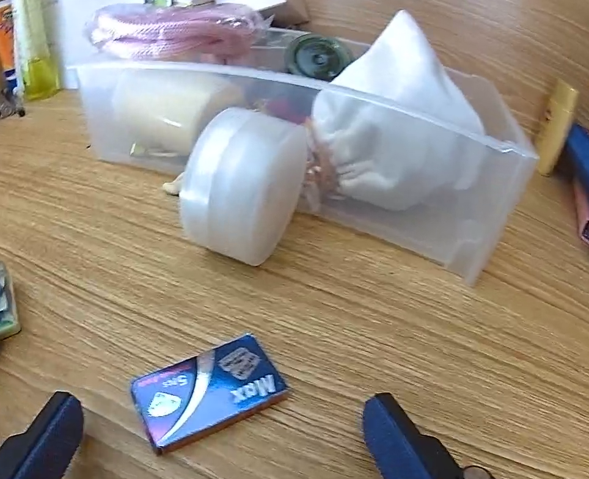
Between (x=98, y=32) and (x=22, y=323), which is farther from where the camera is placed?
(x=98, y=32)

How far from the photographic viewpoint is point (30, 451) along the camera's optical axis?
60mm

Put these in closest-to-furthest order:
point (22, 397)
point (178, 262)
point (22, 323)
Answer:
point (22, 397) → point (22, 323) → point (178, 262)

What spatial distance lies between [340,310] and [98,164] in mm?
185

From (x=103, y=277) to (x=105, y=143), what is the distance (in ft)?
0.370

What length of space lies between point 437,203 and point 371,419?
103mm

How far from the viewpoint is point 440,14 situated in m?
0.321

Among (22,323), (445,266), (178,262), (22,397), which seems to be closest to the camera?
(22,397)

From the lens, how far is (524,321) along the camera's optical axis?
0.168 metres

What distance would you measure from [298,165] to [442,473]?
0.132 metres

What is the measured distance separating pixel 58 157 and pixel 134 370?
0.637 feet

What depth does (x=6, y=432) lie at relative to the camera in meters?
0.088

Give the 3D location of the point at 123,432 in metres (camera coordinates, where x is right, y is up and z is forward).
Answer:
(-0.054, -0.062, 0.100)

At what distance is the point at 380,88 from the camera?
0.169m

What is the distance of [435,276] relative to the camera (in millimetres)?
182

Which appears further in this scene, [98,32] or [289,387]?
[98,32]

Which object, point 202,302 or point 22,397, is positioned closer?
point 22,397

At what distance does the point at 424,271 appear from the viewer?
0.183 metres

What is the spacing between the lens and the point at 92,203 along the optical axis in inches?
7.60

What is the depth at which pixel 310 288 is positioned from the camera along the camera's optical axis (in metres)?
0.163

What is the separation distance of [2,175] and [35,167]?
29mm

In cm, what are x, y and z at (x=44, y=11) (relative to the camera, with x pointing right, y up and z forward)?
(-26.5, 28.4, 30.8)

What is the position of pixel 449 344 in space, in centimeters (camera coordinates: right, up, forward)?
(6.9, -4.2, 14.9)
